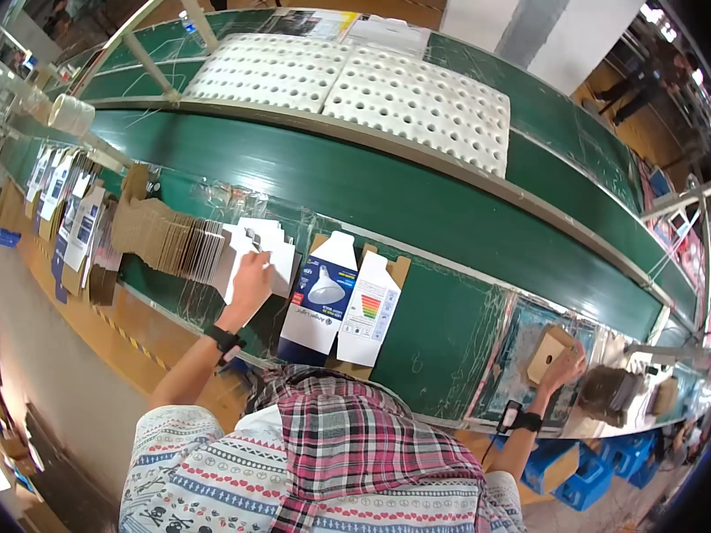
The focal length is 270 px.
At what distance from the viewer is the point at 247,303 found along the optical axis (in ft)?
1.451

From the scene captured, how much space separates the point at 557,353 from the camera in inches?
22.26

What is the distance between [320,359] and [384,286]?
8.88 inches

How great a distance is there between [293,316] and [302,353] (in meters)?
0.091

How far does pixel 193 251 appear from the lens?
528mm

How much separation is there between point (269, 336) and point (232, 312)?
0.240 m

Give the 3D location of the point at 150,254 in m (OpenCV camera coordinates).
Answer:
(-0.463, -0.023, 0.493)

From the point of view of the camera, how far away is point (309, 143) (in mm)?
672

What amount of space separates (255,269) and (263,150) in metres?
0.391

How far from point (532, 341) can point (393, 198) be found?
0.565 metres

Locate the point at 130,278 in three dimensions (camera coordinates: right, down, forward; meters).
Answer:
(-0.695, 0.047, 0.639)

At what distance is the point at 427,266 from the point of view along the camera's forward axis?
0.664m

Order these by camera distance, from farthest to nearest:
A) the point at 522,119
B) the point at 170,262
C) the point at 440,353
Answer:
the point at 522,119 → the point at 440,353 → the point at 170,262

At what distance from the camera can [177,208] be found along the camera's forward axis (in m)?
0.673

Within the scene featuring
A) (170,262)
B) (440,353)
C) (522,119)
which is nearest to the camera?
(170,262)

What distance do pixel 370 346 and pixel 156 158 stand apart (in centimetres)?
88.3

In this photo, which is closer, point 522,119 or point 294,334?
point 294,334

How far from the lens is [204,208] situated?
666 mm

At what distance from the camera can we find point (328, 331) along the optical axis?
0.596 meters

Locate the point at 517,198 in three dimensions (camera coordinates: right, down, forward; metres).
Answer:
(0.442, -0.178, 0.632)

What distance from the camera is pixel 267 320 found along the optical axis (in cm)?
63.9
